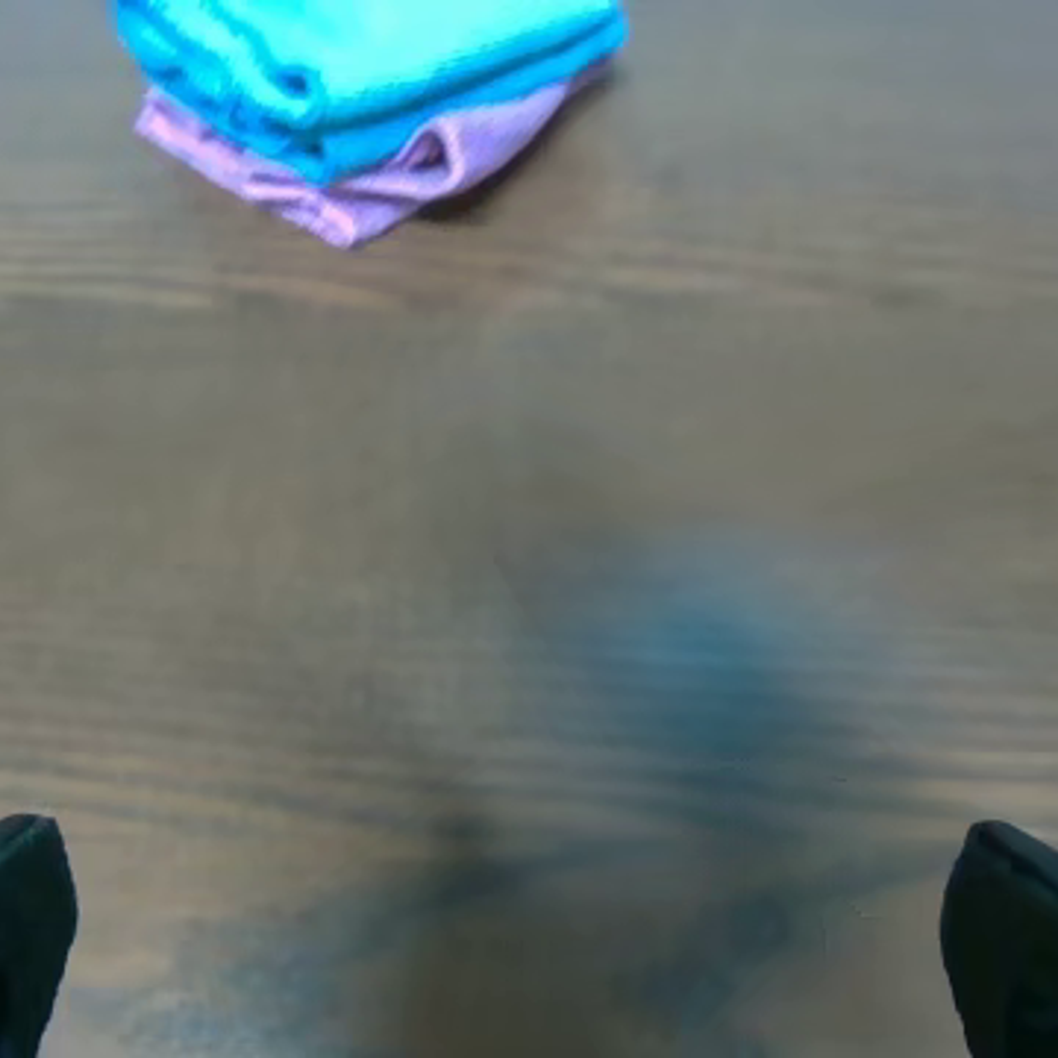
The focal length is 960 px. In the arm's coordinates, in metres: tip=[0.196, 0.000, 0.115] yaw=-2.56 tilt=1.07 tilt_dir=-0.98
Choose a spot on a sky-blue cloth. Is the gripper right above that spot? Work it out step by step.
Sky-blue cloth: at (312, 77)
Where the gripper would land: (502, 1040)
Offset right in the picture ≈ -0.060 m
Offset up in the picture ≈ 0.260 m
Picture right, in the arm's axes = (cos(yaw), sin(yaw)) = (cos(-2.56), sin(-2.56)) = (-0.836, -0.549)
Picture up, in the arm's axes = (-sin(yaw), cos(yaw)) = (0.549, -0.836)
Move = offset right × picture right + offset up × picture up = -0.060 × (-0.836, -0.549) + 0.260 × (0.549, -0.836) = (0.193, -0.184) m
New position = tip + move = (0.196, 0.000) + (0.193, -0.184) = (0.389, -0.184) m
Distance to move = √(0.193² + (-0.184)²) = 0.267 m
Lined up (within 0.02 m)? 0.267 ≥ 0.02, so no
